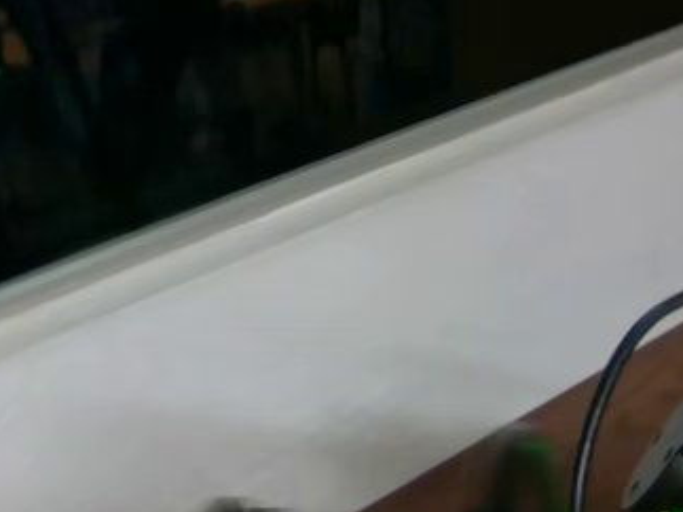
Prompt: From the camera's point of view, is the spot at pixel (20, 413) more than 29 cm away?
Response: yep

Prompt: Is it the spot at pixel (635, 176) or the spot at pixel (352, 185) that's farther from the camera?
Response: spot at pixel (635, 176)

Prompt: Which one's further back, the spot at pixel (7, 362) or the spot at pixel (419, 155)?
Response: spot at pixel (419, 155)

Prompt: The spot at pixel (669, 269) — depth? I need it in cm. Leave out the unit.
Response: 80.4

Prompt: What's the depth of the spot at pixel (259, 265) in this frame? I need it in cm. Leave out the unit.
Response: 52.0

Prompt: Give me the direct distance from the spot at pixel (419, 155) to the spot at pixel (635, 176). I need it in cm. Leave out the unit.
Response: 27.2

